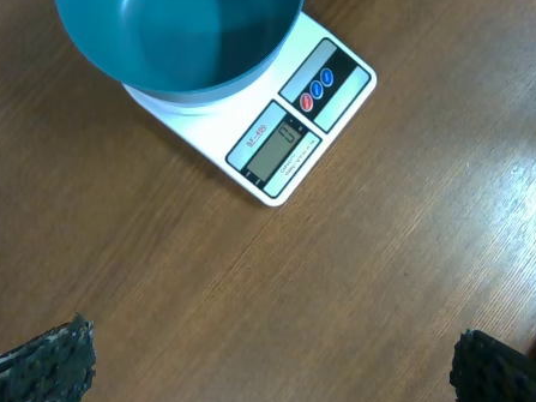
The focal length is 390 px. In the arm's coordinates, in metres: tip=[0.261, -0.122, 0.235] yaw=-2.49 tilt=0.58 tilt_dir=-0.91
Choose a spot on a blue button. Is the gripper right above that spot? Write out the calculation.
Blue button: pixel (325, 76)
Where the gripper would land: (280, 283)
Error right in the image ≈ 0.038 m
Error up in the image ≈ 0.180 m
Image right, in the arm's axes = (cos(yaw), sin(yaw)) = (cos(-2.49), sin(-2.49)) = (-0.795, -0.606)
Image up, in the arm's axes = (-sin(yaw), cos(yaw)) = (0.606, -0.795)
Move = error right * image right + error up * image up = 0.038 * (-0.795, -0.606) + 0.180 * (0.606, -0.795) = (0.079, -0.166) m
Goal = tip + move = (0.261, -0.122) + (0.079, -0.166) = (0.340, -0.288) m
Distance to move = sqrt(0.079^2 + (-0.166)^2) = 0.184 m
Lined up (within 0.02 m)? 0.184 >= 0.02, so no
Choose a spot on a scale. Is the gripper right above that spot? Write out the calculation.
Scale: pixel (264, 132)
Where the gripper would land: (280, 283)
Error right in the image ≈ -0.014 m
Error up in the image ≈ 0.128 m
Image right, in the arm's axes = (cos(yaw), sin(yaw)) = (cos(-2.49), sin(-2.49)) = (-0.795, -0.606)
Image up, in the arm's axes = (-sin(yaw), cos(yaw)) = (0.606, -0.795)
Move = error right * image right + error up * image up = -0.014 * (-0.795, -0.606) + 0.128 * (0.606, -0.795) = (0.089, -0.093) m
Goal = tip + move = (0.261, -0.122) + (0.089, -0.093) = (0.350, -0.215) m
Distance to move = sqrt(0.089^2 + (-0.093)^2) = 0.129 m
Lined up (within 0.02 m)? 0.129 >= 0.02, so no
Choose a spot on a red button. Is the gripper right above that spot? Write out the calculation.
Red button: pixel (307, 102)
Where the gripper would land: (280, 283)
Error right in the image ≈ 0.022 m
Error up in the image ≈ 0.156 m
Image right, in the arm's axes = (cos(yaw), sin(yaw)) = (cos(-2.49), sin(-2.49)) = (-0.795, -0.606)
Image up, in the arm's axes = (-sin(yaw), cos(yaw)) = (0.606, -0.795)
Move = error right * image right + error up * image up = 0.022 * (-0.795, -0.606) + 0.156 * (0.606, -0.795) = (0.077, -0.137) m
Goal = tip + move = (0.261, -0.122) + (0.077, -0.137) = (0.338, -0.259) m
Distance to move = sqrt(0.077^2 + (-0.137)^2) = 0.157 m
Lined up (within 0.02 m)? 0.157 >= 0.02, so no
